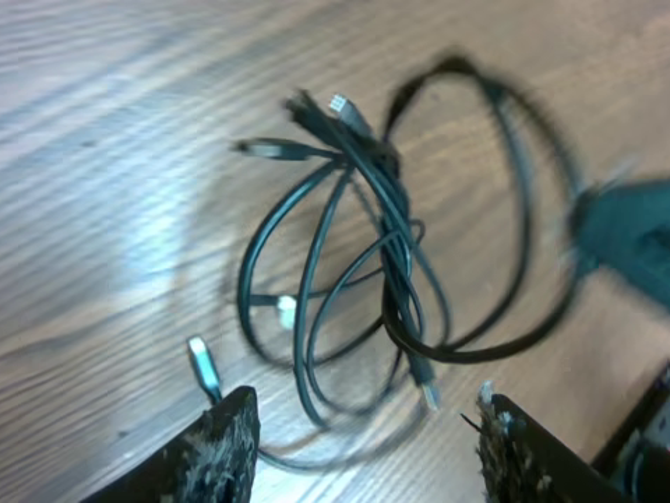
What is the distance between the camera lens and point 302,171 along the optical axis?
308 mm

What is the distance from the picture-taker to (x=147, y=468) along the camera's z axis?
63 millimetres

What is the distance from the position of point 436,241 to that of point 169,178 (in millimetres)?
198

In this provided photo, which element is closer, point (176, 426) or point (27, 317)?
point (27, 317)

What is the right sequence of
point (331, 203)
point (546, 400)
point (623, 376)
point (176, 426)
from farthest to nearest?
1. point (623, 376)
2. point (546, 400)
3. point (331, 203)
4. point (176, 426)

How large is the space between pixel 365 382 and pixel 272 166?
16.2 centimetres

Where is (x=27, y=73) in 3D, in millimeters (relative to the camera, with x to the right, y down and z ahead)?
(-157, -91, 246)

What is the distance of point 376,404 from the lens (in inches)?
12.88

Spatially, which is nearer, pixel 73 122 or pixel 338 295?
pixel 73 122

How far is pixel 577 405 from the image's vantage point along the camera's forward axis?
16.81 inches

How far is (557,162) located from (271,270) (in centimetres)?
30.4

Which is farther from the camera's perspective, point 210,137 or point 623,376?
point 623,376

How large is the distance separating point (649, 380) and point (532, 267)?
23.7 centimetres

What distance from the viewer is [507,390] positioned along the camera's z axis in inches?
15.17

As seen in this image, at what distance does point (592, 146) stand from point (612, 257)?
41.8cm

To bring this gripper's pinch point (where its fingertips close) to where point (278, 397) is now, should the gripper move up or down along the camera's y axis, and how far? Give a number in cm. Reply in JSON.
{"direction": "down", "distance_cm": 6.0}

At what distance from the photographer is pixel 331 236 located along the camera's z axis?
316 mm

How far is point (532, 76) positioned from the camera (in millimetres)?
414

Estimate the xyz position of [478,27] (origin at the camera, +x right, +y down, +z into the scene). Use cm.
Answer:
(12.5, -19.6, 38.5)

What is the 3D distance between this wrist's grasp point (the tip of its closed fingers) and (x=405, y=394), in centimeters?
25.9

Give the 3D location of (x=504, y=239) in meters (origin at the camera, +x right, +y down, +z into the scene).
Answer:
(0.150, -0.011, 0.389)

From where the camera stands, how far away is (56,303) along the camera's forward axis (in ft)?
0.81

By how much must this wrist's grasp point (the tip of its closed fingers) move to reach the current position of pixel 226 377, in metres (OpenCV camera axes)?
(-0.073, 0.043, 0.188)

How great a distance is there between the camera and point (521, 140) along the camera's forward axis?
40.4cm

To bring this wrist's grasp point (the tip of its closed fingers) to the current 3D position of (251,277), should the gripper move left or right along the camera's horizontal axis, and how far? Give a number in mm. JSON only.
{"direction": "left", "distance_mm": 59}

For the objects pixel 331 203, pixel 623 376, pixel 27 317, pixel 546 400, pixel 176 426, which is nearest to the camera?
pixel 27 317

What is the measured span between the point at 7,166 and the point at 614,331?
1.728 ft
